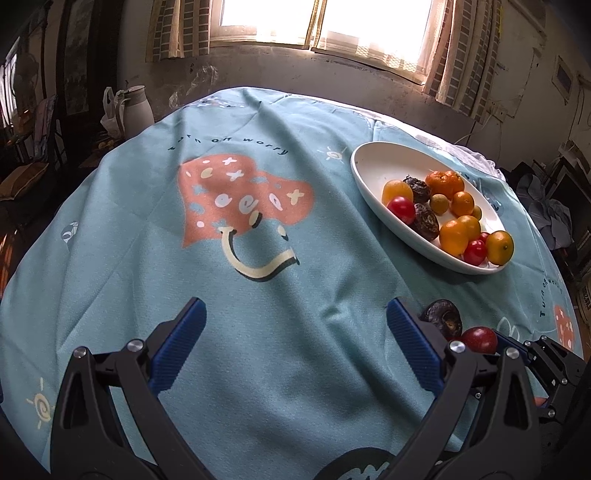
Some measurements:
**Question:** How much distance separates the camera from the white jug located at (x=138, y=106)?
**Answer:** 59.3 centimetres

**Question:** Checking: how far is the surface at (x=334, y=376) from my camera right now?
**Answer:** 12.4 centimetres

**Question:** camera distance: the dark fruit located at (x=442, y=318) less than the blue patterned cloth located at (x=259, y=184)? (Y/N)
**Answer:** Y

